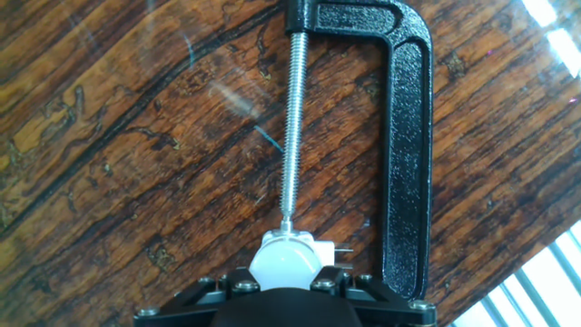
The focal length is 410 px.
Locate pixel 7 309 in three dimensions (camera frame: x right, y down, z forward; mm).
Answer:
(-255, 134, 366)

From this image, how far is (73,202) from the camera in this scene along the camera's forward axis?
369 millimetres

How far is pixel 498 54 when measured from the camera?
0.379 metres

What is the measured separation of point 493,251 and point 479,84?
153 mm

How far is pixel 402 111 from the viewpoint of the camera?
0.366m

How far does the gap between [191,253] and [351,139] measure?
0.587 feet

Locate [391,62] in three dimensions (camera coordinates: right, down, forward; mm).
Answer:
(88, -87, 365)

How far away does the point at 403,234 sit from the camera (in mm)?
363

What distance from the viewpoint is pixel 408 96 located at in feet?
1.202

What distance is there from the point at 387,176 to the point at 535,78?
167 mm

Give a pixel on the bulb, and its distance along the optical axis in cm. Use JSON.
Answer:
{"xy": [283, 266], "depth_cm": 22.4}

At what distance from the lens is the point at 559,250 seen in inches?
14.89

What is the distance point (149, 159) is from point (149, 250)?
0.268 ft

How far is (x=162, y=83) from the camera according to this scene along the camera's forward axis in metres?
0.373

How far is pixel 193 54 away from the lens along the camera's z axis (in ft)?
1.226
